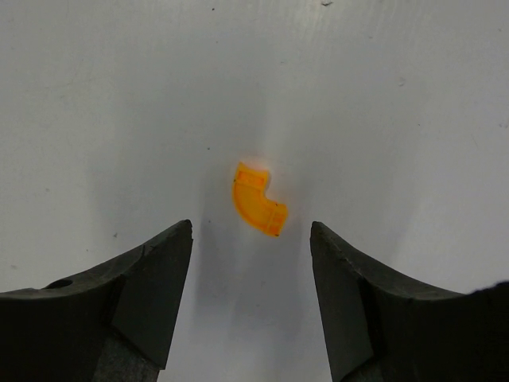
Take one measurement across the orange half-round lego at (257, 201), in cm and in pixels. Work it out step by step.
Actual span: about 4.4 cm
Opposite edges: (238, 164), (276, 236)
Span in the image = sqrt((276 - 238)^2 + (236 - 164)^2) = 81 px
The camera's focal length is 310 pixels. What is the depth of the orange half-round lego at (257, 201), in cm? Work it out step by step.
Distance from the camera = focal length * actual span / span in the image = 310 * 4.4 / 81 = 16.8 cm
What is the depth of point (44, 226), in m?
0.174
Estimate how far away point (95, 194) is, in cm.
16.6
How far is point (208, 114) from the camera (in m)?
0.149
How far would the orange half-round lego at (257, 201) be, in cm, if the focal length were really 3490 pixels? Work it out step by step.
Distance from the camera = focal length * actual span / span in the image = 3490 * 4.4 / 81 = 189.6 cm
